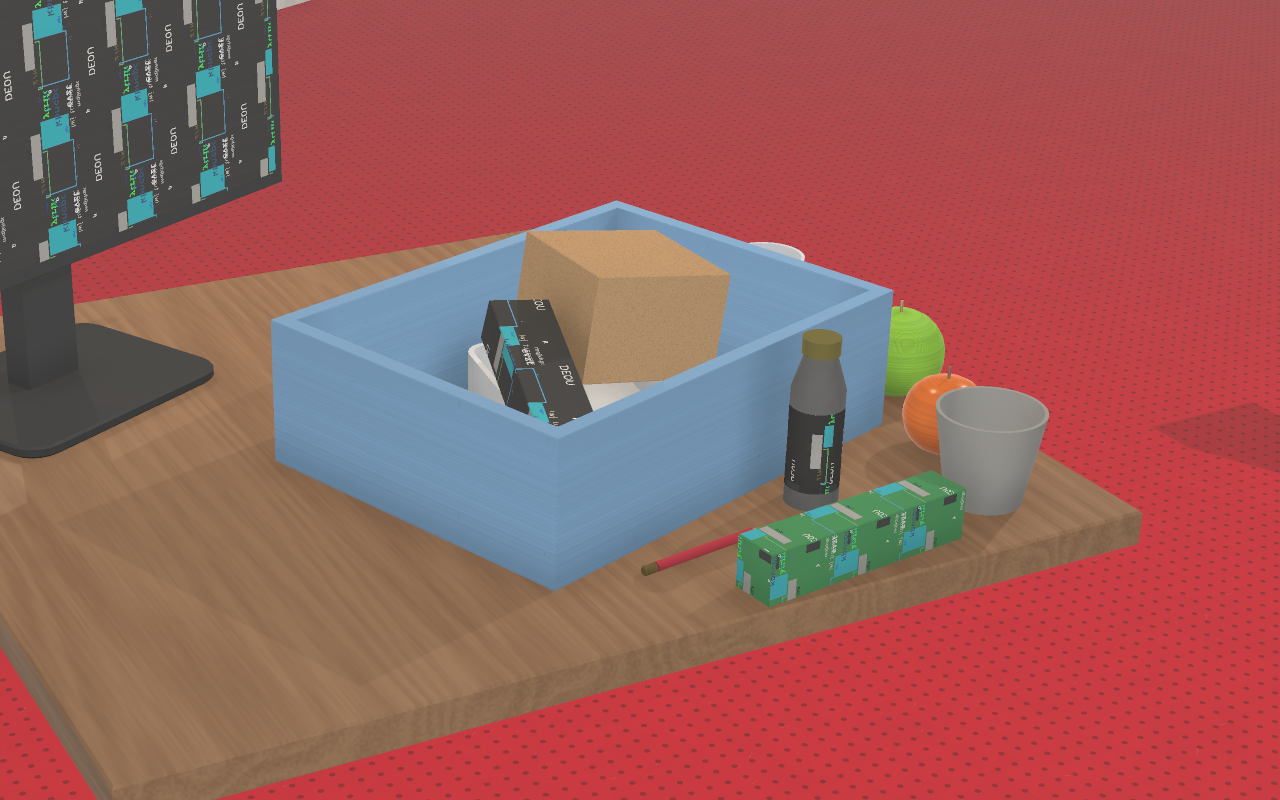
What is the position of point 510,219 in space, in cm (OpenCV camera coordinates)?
(-23.6, -32.8, 415.6)

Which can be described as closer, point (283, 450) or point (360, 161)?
point (283, 450)

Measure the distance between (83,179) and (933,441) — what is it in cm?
72.0

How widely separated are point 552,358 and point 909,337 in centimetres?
33.8

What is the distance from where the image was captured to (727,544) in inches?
66.52

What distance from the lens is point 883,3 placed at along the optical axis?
5.691 m

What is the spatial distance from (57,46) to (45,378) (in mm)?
279

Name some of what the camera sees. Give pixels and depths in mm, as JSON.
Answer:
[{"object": "bottle", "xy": [815, 423], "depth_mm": 1720}, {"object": "pen", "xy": [692, 553], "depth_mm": 1669}]

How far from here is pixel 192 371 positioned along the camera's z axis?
75.83 inches

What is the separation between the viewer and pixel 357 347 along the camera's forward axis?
1707 millimetres

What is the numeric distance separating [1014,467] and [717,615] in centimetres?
28.5

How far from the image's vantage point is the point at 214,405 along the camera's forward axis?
1889 mm

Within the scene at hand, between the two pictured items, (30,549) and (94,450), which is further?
(94,450)

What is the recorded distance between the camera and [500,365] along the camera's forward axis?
1760mm

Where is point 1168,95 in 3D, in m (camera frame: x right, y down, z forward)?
(1.166, -0.672, 5.039)

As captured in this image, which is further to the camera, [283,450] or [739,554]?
[283,450]

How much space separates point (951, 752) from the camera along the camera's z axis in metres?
2.592

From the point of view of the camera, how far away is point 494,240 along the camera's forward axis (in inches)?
89.32
